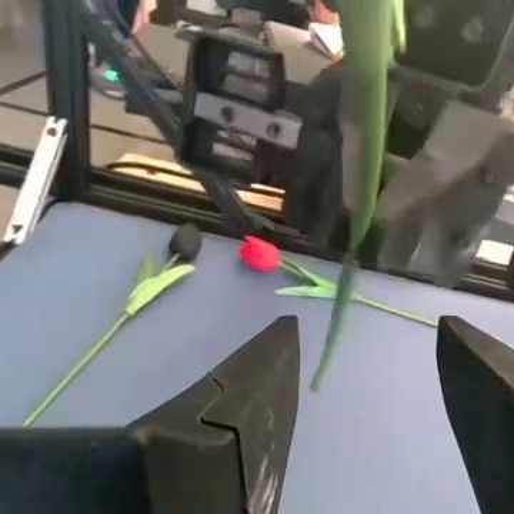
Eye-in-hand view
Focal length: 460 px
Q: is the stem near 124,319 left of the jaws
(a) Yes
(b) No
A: (a)
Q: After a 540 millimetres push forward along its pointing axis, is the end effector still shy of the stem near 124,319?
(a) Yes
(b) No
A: (b)
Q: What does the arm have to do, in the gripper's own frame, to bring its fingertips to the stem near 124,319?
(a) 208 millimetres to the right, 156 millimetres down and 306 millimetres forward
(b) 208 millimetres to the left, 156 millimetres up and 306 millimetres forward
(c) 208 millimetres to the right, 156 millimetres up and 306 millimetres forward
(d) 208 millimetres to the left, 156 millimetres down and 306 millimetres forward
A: (d)
